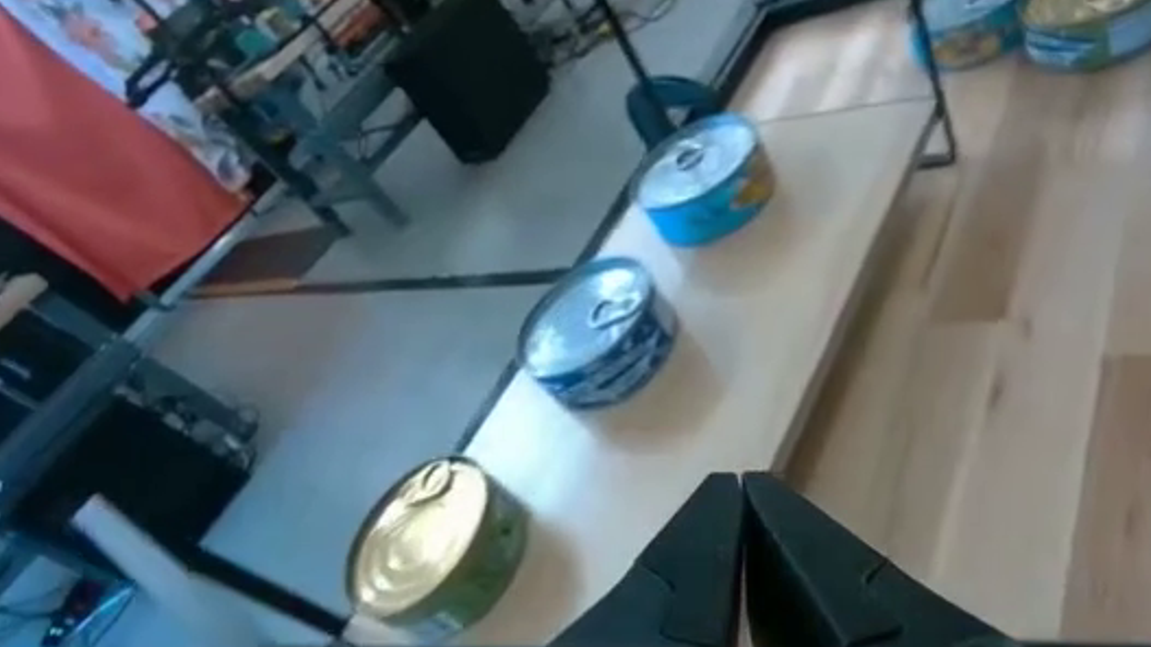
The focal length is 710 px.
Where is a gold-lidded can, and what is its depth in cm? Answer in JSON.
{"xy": [442, 538], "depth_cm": 32.8}
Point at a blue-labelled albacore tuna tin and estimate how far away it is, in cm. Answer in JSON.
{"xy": [597, 342], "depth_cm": 36.7}
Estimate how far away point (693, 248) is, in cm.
43.7
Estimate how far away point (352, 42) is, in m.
3.32
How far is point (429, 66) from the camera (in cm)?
307.5
